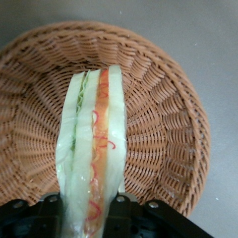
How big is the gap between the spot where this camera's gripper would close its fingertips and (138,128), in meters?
0.108

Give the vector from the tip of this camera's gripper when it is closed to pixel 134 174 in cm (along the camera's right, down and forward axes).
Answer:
(4.3, 2.1, 9.8)

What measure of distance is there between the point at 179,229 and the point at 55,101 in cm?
21.3

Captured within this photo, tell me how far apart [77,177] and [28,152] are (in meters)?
0.186

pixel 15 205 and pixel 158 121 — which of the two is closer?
pixel 15 205

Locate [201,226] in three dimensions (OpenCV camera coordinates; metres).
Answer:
(0.121, 0.158, 0.288)

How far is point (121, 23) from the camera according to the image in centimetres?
24.7

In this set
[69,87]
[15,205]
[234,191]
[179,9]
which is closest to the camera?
[15,205]

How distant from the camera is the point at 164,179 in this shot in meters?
0.254

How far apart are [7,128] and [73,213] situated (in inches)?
7.95

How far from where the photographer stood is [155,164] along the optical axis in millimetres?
258

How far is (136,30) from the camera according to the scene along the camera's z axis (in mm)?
247

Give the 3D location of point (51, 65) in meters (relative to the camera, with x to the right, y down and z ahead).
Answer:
(-0.086, -0.069, 0.243)

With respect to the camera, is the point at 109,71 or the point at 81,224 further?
the point at 109,71

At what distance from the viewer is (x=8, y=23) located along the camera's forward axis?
25.4 cm

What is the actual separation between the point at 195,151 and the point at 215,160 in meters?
0.080

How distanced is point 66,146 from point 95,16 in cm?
19.4

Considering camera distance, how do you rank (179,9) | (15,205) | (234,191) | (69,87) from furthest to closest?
(234,191) → (179,9) → (69,87) → (15,205)

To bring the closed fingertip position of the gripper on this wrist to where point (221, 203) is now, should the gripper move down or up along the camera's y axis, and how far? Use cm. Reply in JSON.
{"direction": "down", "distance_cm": 6.6}

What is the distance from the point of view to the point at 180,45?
248mm

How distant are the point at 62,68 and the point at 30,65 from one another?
0.130 ft

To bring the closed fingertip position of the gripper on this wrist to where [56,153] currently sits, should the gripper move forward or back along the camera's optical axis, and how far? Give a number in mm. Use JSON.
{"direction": "back", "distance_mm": 37}

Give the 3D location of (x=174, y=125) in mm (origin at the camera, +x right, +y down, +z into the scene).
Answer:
(66, 8, 236)

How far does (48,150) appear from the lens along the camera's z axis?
0.265m

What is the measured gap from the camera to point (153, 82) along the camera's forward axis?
0.226 meters

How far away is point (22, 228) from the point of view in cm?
10.0
